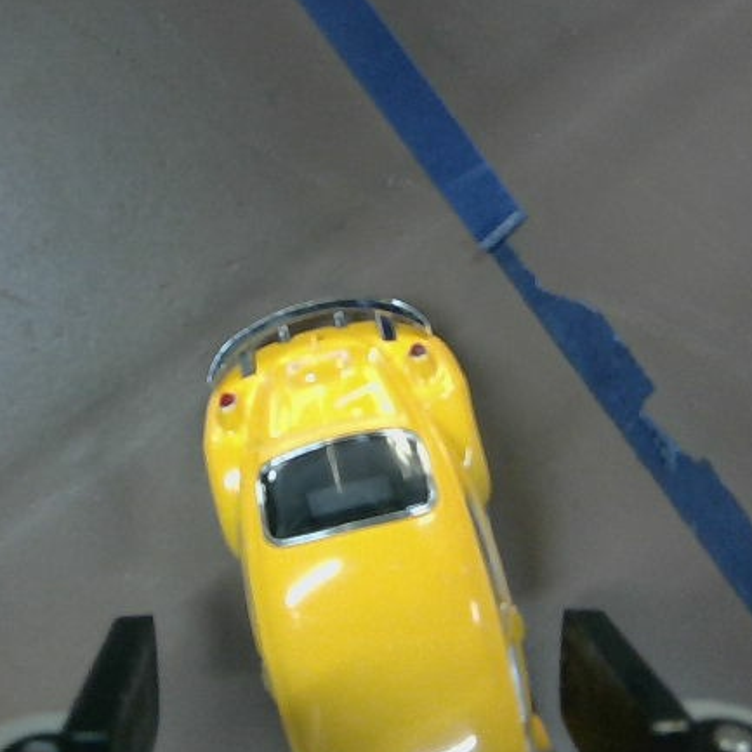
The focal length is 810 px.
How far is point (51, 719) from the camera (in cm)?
17.0
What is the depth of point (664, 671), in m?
0.16
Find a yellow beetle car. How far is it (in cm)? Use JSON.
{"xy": [348, 468], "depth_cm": 12.7}
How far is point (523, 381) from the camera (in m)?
0.16
